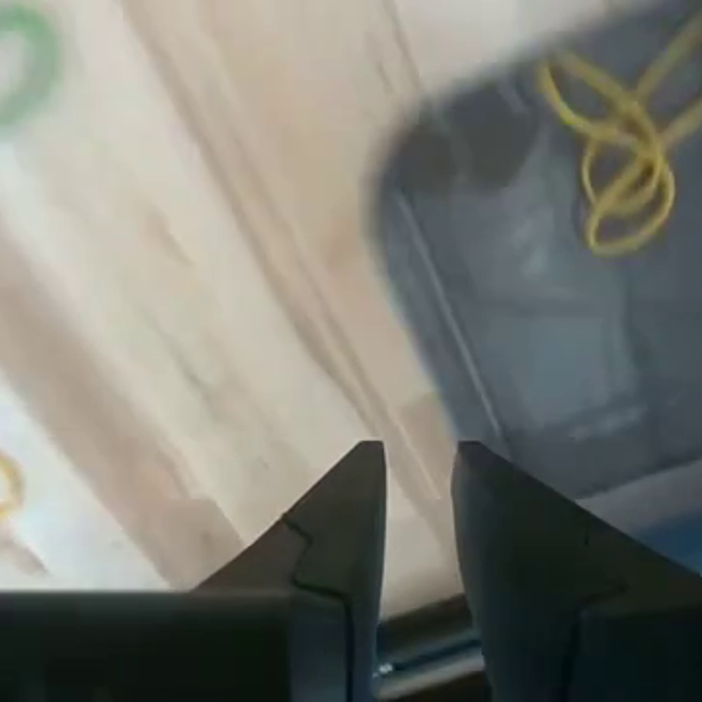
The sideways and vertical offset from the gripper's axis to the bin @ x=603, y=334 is 8.2 cm to the right and 2.1 cm down.
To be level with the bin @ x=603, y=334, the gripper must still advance 13.4 cm.
